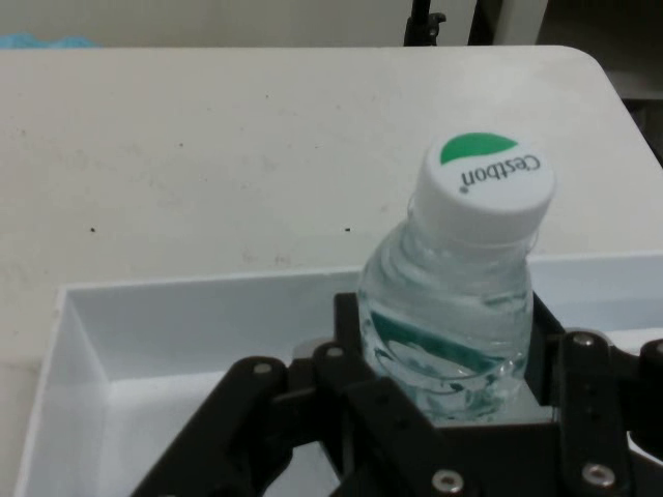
How far into the scene is point (51, 188), counting from the camera, in centimeters?

Seen from the camera, point (51, 188) lies at a depth of 36.9 cm.

I'd like to know the distance between point (517, 38) and point (423, 98). I need it in centimeters.

The vector from point (517, 38) to point (423, 98) has a length of 66.5 cm.

Which is at a greater distance from the camera, point (319, 93) or point (271, 421)?

From the camera's viewpoint, the farther of point (319, 93) and point (271, 421) is point (319, 93).

Compare point (517, 38) with point (148, 170): which one is closer to the camera?

For point (517, 38) versus point (148, 170), closer to the camera is point (148, 170).

Looking at this photo, what's the depth of point (162, 72), in centimeters?

Measured from the camera, point (162, 72) is 45.6 cm away.

Tell me how far into the scene point (423, 98) sits, measured from the camera. I need it in centimeters.

From the viewpoint of this photo, point (423, 98) is 44.9 cm away.

How far are point (271, 421) and point (162, 72) from each other, in centimeters?

The straight-line distance between point (271, 421) and point (162, 72) is 37.9 cm.

How long would a straight line from point (51, 188) to point (148, 170) be, in centimeters?

Point (51, 188) and point (148, 170) are 5.6 cm apart.

